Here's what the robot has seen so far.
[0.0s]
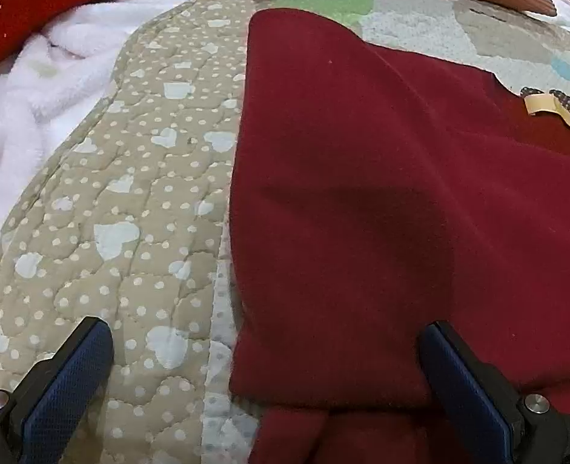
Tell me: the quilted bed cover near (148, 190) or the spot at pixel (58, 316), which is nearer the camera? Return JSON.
{"answer": "spot at pixel (58, 316)"}

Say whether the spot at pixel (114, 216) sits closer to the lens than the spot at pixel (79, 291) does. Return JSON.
{"answer": false}

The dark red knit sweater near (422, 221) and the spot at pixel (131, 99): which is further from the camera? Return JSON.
{"answer": "spot at pixel (131, 99)"}

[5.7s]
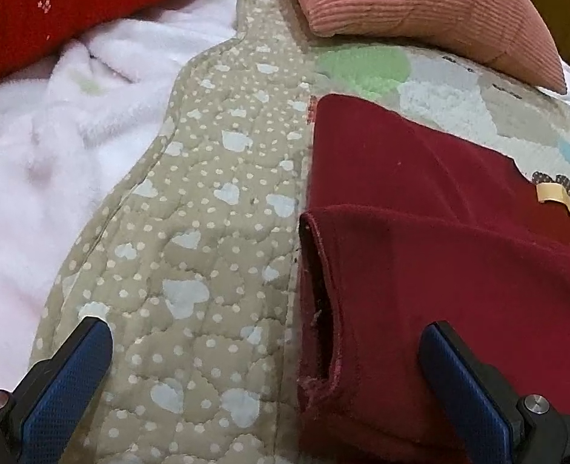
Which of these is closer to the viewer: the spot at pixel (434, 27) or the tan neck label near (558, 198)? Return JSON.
{"answer": "tan neck label near (558, 198)"}

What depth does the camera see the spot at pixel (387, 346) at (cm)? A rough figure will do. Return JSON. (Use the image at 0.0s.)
{"answer_cm": 11}

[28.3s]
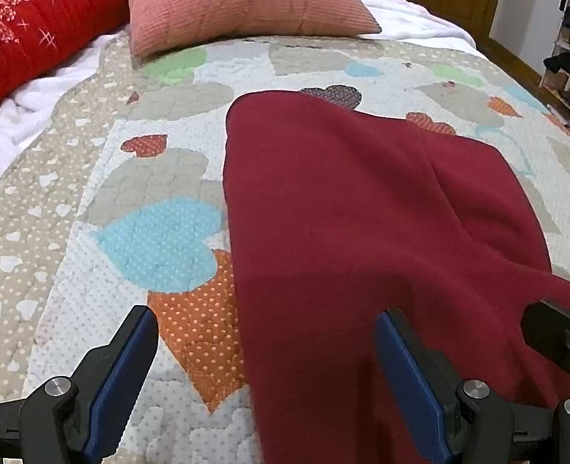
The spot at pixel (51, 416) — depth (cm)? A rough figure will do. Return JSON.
{"answer_cm": 6}

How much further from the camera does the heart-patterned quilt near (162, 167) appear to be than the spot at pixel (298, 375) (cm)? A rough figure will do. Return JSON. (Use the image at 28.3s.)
{"answer_cm": 17}

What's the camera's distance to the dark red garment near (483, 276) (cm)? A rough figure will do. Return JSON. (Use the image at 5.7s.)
{"answer_cm": 13}

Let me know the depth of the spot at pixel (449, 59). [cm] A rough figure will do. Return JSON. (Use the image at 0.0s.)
{"answer_cm": 24}

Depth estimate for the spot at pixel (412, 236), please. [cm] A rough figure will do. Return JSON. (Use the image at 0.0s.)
{"answer_cm": 12}

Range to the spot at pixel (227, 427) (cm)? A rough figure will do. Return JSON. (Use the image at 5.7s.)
{"answer_cm": 11}

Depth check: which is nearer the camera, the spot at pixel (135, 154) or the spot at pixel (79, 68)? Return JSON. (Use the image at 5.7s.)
{"answer": "spot at pixel (135, 154)"}

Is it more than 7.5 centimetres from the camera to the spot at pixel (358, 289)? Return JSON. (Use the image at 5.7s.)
{"answer": true}

